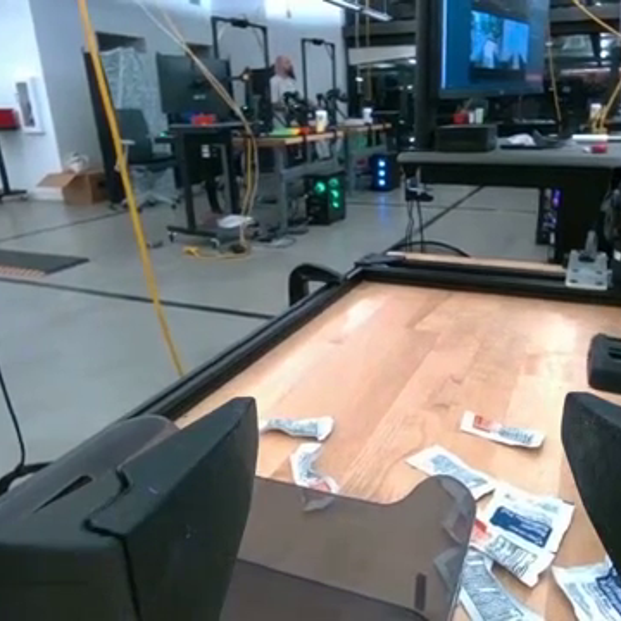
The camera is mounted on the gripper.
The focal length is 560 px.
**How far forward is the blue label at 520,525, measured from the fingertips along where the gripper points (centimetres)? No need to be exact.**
approximately 17 cm

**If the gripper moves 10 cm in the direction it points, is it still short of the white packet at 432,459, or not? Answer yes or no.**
yes

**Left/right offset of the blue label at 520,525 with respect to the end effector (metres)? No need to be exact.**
right 0.09 m

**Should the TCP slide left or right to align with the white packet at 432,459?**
right

